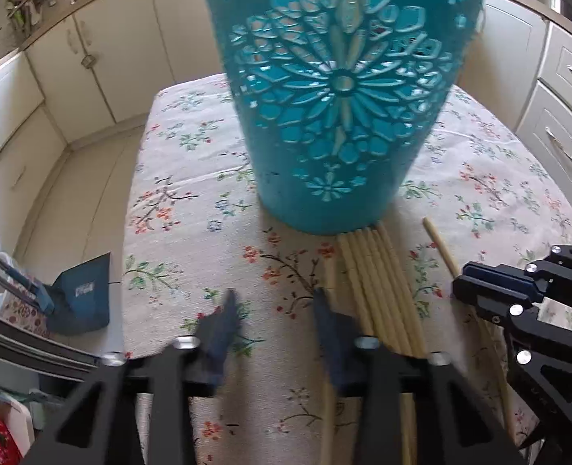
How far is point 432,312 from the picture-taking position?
0.121m

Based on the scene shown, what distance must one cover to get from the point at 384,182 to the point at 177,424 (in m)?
0.125

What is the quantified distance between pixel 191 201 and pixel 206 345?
0.114m

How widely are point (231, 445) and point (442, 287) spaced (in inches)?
5.76

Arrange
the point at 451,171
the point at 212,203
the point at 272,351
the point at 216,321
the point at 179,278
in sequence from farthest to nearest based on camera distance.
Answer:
1. the point at 451,171
2. the point at 212,203
3. the point at 179,278
4. the point at 272,351
5. the point at 216,321

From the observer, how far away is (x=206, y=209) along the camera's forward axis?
16.2 centimetres

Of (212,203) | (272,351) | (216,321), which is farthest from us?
(212,203)

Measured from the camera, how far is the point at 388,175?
10.9cm

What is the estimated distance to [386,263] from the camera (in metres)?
0.139

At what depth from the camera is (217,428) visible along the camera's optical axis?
0.088 metres

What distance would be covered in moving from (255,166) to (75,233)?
0.930 metres

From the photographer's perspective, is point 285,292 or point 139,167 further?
point 139,167

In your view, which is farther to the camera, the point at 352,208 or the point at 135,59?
the point at 135,59

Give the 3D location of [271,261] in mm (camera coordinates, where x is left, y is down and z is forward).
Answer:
(8, 16, 142)

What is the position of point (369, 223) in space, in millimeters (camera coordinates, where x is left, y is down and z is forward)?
(-52, -6, 150)

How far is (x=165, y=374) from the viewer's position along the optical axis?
0.187ft

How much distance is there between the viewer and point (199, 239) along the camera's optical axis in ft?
0.487

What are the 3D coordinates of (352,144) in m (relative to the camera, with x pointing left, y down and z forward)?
(-0.026, -0.034, 0.089)

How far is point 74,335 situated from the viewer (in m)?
0.471

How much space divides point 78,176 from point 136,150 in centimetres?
34.0

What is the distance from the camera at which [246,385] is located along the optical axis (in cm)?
10.2

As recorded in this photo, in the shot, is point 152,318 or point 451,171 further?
point 451,171
